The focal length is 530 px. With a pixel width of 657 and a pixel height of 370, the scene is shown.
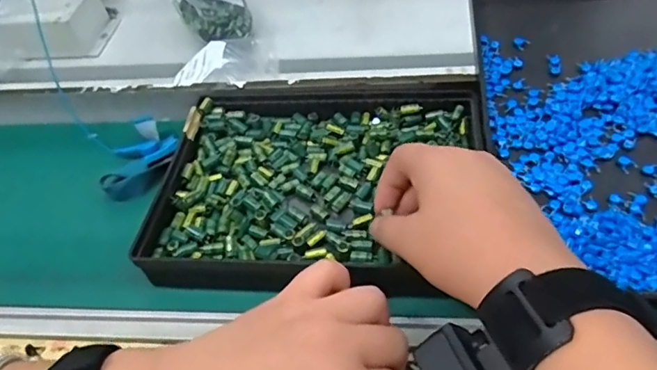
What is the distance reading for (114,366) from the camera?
0.24 m

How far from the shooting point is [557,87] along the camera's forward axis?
39.0 centimetres

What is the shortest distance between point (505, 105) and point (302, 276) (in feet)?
0.69

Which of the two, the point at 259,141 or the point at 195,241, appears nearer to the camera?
the point at 195,241

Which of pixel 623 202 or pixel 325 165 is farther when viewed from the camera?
pixel 325 165

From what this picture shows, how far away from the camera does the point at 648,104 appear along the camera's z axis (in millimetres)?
371

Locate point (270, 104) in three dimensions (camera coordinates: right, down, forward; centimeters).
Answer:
(-4.8, -6.6, 43.5)

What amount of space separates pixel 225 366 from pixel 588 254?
0.22 metres

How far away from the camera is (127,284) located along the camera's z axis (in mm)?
487

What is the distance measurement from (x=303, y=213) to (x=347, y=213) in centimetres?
3.2

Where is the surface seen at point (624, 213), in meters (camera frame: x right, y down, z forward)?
(0.188, 0.018, 0.334)

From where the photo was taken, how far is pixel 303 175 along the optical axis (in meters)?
0.40

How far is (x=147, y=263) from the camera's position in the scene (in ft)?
1.11

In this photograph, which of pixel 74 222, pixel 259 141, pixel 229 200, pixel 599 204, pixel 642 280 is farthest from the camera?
pixel 74 222

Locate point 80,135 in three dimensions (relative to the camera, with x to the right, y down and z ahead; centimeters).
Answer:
(-22.6, -4.5, 47.8)

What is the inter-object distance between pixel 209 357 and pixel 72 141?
314 mm

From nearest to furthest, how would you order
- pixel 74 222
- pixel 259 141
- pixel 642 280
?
1. pixel 642 280
2. pixel 259 141
3. pixel 74 222

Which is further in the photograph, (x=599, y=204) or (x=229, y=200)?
(x=229, y=200)

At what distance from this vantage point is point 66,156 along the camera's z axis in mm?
485

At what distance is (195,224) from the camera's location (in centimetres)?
36.8

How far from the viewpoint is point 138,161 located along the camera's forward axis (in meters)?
0.43

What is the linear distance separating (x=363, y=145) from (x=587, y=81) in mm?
171

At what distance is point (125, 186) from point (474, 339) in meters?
0.29
